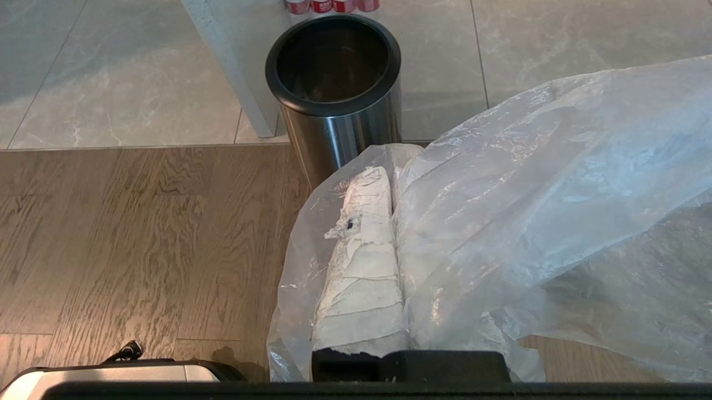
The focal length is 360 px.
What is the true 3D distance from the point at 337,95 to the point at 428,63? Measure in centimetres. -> 37.8 centimetres.
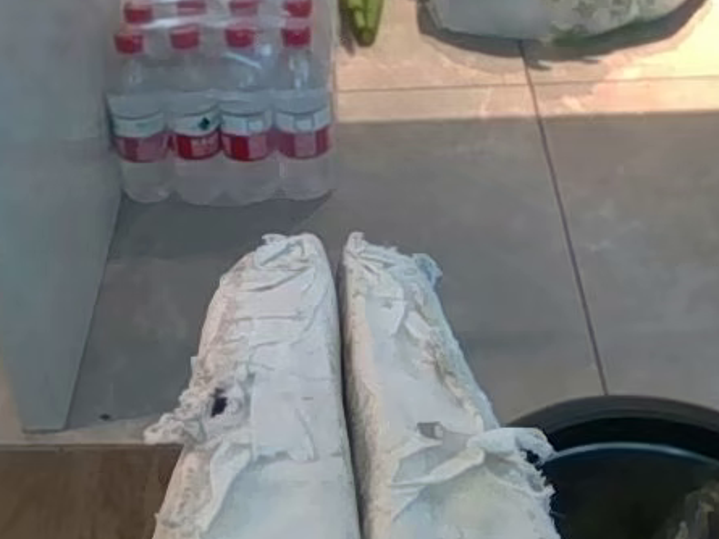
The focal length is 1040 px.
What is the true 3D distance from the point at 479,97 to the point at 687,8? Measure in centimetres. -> 40.2 centimetres.
